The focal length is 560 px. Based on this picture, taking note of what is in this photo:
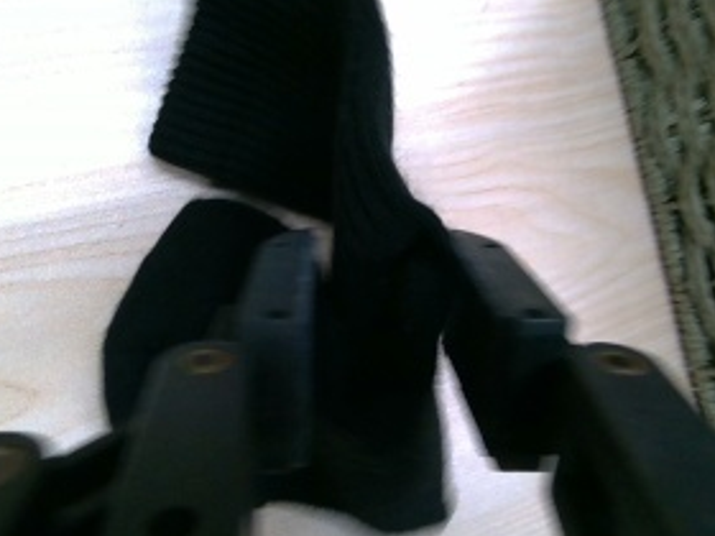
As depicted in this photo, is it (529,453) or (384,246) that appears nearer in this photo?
(529,453)

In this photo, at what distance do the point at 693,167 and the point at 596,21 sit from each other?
0.197ft

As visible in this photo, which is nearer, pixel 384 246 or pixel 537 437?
pixel 537 437

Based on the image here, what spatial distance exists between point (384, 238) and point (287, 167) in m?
0.055

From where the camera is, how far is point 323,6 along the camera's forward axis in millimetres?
149

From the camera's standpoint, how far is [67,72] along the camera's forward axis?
0.480 ft

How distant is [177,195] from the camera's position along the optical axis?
0.150 meters

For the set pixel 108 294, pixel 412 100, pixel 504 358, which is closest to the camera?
pixel 504 358

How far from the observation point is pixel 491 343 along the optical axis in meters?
0.083

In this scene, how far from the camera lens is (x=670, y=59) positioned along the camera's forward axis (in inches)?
6.71

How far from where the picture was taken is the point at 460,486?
0.169 meters

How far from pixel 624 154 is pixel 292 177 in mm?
115

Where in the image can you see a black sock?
(351, 164)

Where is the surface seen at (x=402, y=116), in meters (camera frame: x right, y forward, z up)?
(0.013, 0.170, 0.046)

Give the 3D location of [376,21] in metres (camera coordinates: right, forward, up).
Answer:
(0.005, 0.137, 0.060)

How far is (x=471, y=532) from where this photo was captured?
0.169 meters

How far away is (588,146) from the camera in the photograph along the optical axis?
0.187 m

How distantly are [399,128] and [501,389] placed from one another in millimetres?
107
